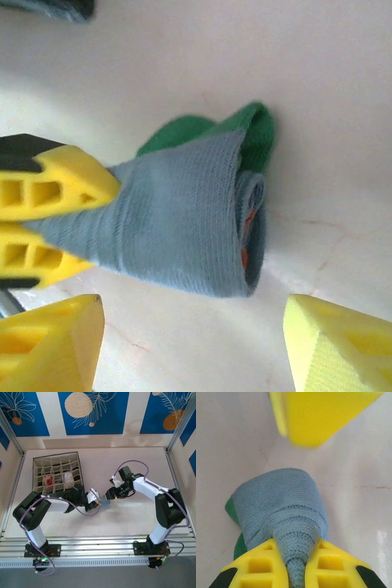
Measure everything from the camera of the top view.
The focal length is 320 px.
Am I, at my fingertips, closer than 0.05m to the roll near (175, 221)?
yep
